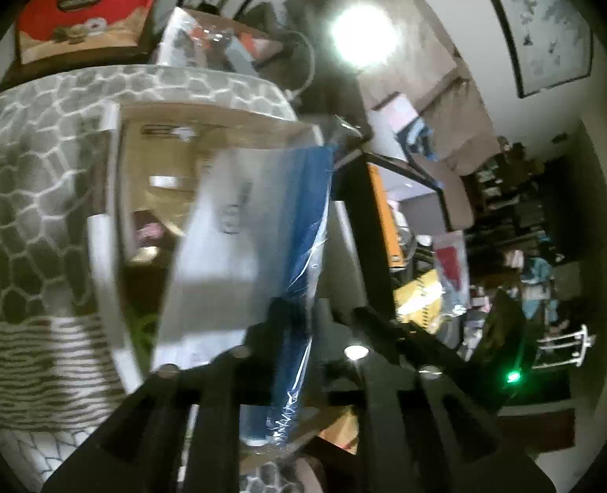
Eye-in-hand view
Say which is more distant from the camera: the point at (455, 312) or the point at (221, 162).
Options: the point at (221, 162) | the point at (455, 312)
the point at (455, 312)
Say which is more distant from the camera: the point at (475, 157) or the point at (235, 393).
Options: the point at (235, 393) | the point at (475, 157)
the point at (475, 157)
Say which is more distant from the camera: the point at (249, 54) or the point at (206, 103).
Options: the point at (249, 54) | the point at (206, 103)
the point at (249, 54)
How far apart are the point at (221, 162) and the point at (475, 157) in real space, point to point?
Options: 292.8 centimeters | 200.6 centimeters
200.6 centimeters
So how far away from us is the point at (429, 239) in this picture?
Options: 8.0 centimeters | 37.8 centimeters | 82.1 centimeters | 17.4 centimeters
37.8 centimeters
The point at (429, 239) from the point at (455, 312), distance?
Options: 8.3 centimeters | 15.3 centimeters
15.3 centimeters
